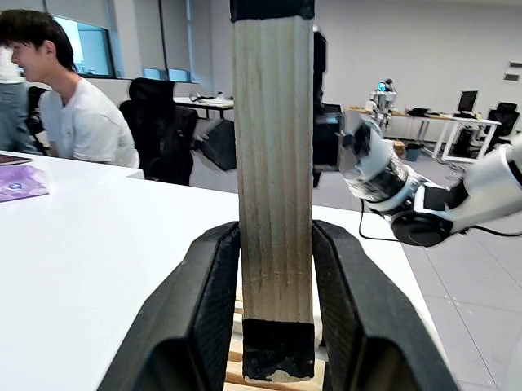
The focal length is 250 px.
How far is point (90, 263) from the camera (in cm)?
40.6
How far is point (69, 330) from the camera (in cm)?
30.2
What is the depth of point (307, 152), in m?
0.089
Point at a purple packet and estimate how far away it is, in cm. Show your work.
Location: (20, 181)
Edge pixels: (20, 165), (24, 197)
Size in pixels = sqrt((24 - 20)^2 + (197 - 165)^2) = 32 px
Actual size: about 7.5 cm
Depth = focal length * actual size / size in pixels = 250 * 7.5 / 32 = 58.6 cm
